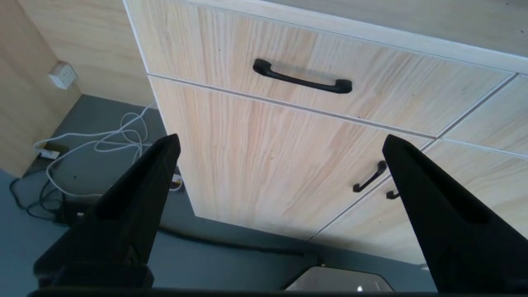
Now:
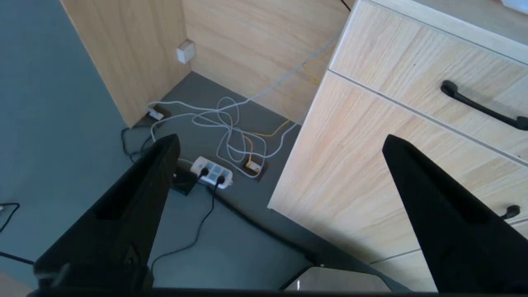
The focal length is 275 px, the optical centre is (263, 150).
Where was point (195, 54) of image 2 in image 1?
[76, 75]
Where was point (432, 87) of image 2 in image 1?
[250, 69]
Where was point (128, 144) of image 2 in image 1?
[21, 197]
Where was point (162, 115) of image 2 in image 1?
[57, 153]
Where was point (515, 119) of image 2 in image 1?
[333, 84]
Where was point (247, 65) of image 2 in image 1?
[134, 75]
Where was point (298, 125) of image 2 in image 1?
hidden
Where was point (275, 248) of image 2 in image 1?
[214, 256]
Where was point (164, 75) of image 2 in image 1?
[45, 108]
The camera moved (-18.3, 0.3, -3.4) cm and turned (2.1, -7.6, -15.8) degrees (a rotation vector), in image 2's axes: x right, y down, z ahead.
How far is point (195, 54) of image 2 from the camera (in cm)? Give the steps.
Same point in image 1: (76, 75)
Lens distortion: small
Corrected for the turn = (76, 75) rotated by (-2.1, 7.6, 15.8) degrees = (150, 51)
Shift in x = 150 − 195 = -45 px
Pixels from centre = 150 − 263 = -113 px
Depth = (focal length × move right − pixels from centre × move ahead) ÷ shift = (275 × (-18.3) − (-113) × (-3.4)) ÷ (-45) = (-5032.5 − 384.2) ÷ (-45) = -5416.7 ÷ (-45) = 120.4 cm
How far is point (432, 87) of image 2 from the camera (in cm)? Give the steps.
Same point in image 1: (250, 69)
Lens distortion: small
Corrected for the turn = (250, 69) rotated by (-2.1, 7.6, 15.8) degrees = (307, 84)
Shift in x = 307 − 432 = -125 px
Pixels from centre = 307 − 263 = 44 px
Depth = (focal length × move right − pixels from centre × move ahead) ÷ shift = (275 × (-18.3) − 44 × (-3.4)) ÷ (-125) = (-5032.5 − (-149.6)) ÷ (-125) = -4882.9 ÷ (-125) = 39.1 cm
